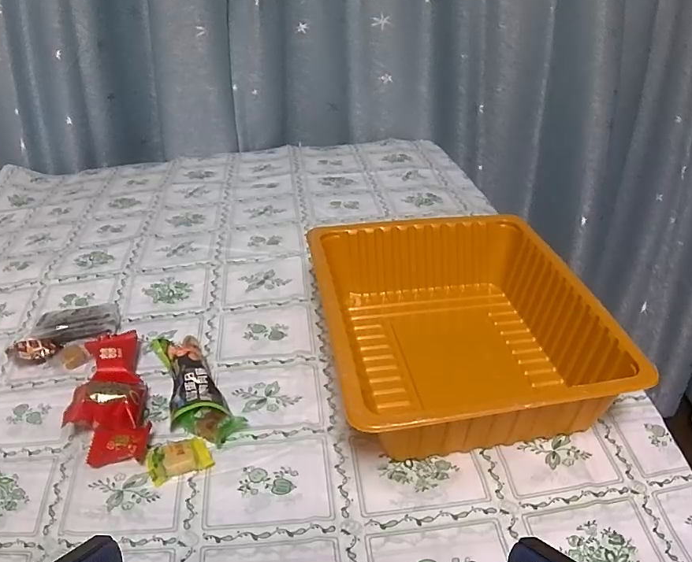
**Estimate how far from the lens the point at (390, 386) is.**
45.9 cm

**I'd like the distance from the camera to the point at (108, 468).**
38.2 cm

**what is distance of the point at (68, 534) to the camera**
33.0 cm

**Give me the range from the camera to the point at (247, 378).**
47.0 cm

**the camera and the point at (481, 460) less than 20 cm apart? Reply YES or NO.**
NO

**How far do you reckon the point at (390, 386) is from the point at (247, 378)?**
11.5 cm

